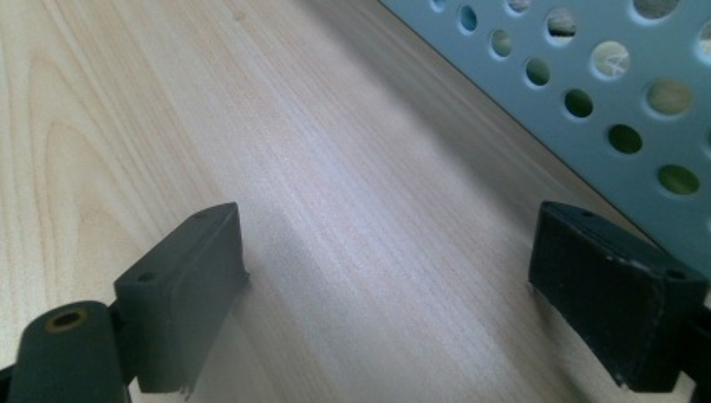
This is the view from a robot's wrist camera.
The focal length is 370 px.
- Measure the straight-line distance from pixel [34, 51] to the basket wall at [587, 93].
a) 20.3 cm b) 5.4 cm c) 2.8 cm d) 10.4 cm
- a) 20.3 cm
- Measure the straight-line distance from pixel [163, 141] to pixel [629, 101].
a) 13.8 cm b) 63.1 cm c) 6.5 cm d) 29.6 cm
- a) 13.8 cm
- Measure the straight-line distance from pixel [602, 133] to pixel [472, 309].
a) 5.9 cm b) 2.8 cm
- a) 5.9 cm
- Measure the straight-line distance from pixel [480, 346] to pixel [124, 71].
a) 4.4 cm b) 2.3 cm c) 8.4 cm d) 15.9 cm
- d) 15.9 cm
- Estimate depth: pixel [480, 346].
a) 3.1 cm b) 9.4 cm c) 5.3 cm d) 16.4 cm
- b) 9.4 cm
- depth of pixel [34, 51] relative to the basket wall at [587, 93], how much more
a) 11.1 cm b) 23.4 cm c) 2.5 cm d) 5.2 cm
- d) 5.2 cm
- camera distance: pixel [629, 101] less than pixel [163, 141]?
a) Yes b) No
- a) Yes
